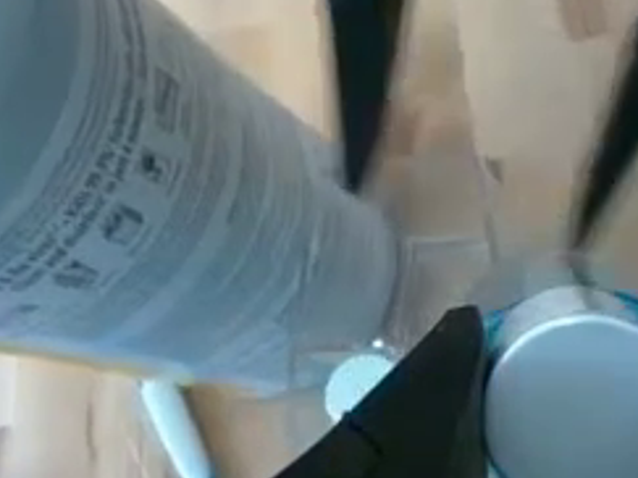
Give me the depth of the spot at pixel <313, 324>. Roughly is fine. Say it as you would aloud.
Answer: Thirty centimetres
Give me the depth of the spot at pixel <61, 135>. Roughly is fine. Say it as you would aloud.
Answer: Nineteen centimetres
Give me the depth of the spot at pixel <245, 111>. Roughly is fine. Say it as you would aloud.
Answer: Twenty-five centimetres
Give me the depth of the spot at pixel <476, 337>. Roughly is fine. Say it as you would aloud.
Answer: Ten centimetres
